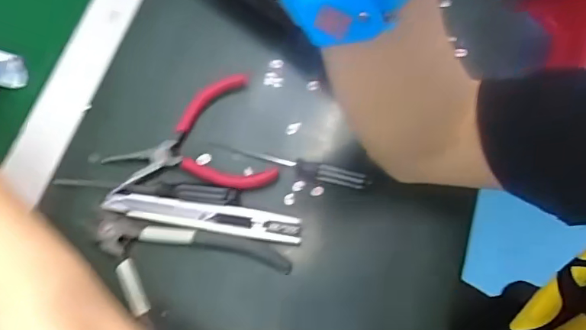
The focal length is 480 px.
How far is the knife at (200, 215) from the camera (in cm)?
34.7
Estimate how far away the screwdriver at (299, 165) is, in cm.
35.7
